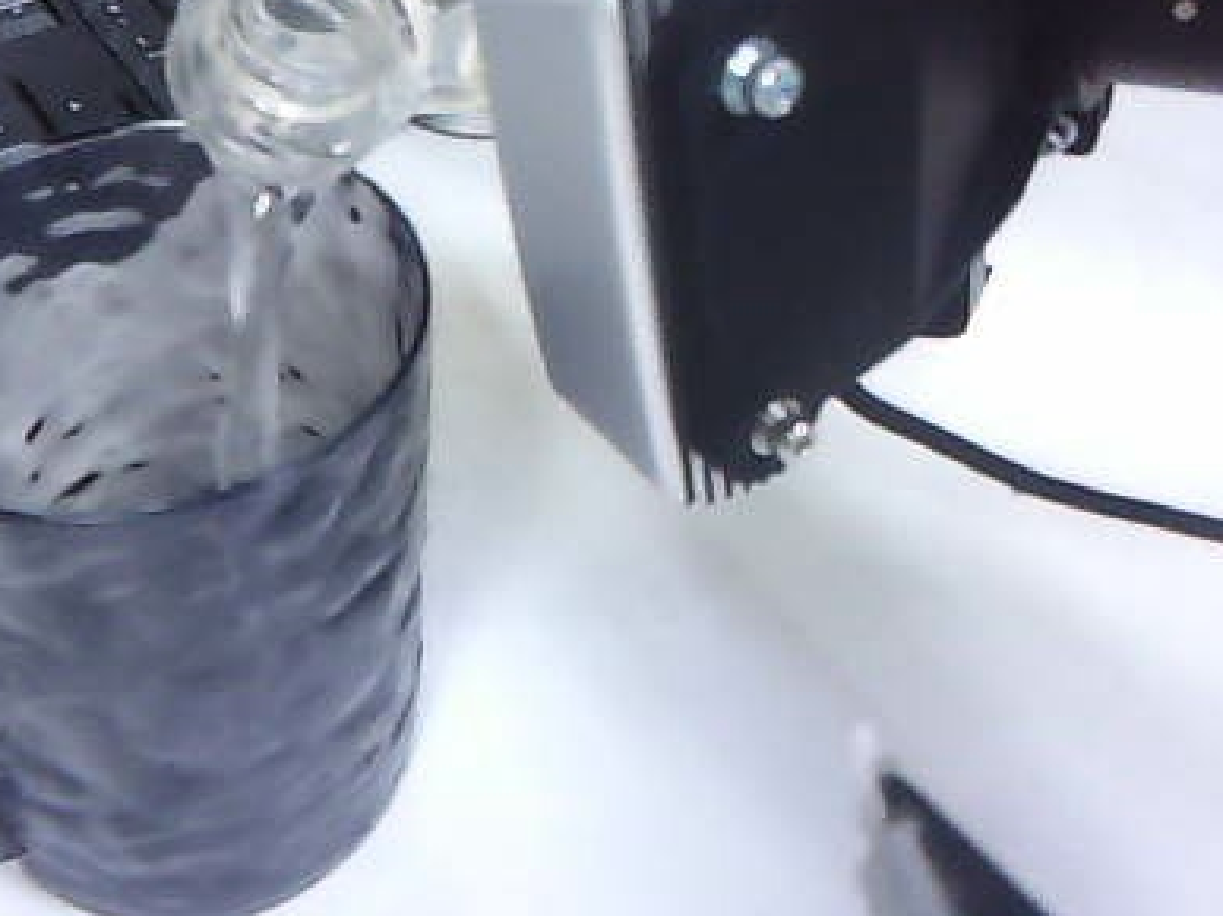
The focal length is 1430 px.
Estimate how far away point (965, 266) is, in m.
0.162
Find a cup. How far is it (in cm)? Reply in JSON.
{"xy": [169, 655], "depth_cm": 17.7}
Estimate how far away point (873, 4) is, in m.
0.132
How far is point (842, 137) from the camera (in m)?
0.136
